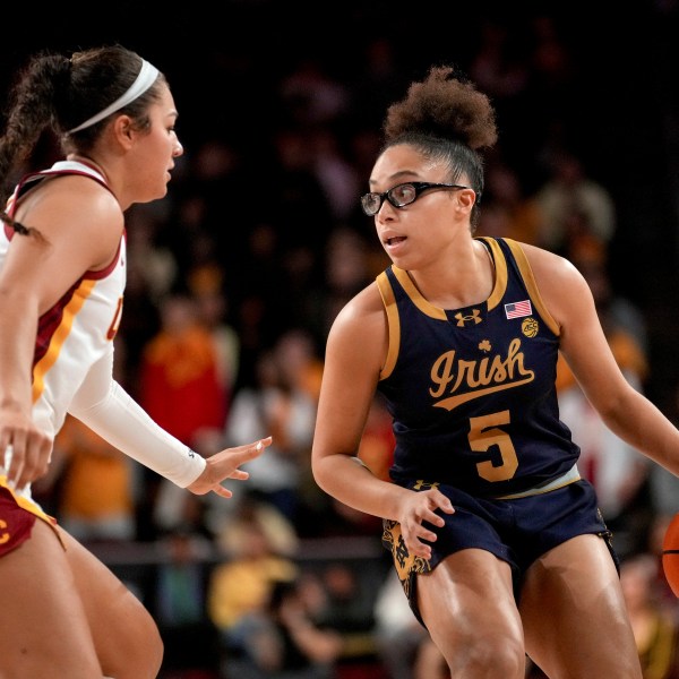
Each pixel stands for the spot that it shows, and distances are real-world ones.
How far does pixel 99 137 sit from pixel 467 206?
1459 millimetres

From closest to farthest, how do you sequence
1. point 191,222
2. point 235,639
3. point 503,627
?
1. point 503,627
2. point 235,639
3. point 191,222

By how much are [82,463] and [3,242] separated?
401 inches

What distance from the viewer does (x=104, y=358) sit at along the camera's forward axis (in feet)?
21.6

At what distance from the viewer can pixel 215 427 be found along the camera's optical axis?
1712cm

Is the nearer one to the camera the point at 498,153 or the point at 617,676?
the point at 617,676

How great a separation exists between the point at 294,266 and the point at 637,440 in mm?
11804

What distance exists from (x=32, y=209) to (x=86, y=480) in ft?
34.1

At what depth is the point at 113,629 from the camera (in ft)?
20.7

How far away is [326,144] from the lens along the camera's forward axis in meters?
21.2

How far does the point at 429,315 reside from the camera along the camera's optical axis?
723 cm

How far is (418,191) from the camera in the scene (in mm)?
7133

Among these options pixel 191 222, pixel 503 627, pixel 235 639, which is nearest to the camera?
pixel 503 627

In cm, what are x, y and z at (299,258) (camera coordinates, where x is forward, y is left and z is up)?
(1925, 32, 64)

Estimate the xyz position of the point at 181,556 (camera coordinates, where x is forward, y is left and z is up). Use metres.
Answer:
(15.24, 0.98, -1.35)

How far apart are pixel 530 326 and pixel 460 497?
0.60 m

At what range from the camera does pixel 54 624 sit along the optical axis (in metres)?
5.49

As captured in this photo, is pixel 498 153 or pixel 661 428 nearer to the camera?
pixel 661 428

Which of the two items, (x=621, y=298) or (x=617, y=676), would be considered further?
(x=621, y=298)

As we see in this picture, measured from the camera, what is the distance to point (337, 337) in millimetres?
7125

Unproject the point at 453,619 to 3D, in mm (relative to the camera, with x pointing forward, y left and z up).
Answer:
(6469, -301, -741)

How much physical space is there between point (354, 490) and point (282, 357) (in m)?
10.2

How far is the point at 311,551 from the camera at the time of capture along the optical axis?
15.8m
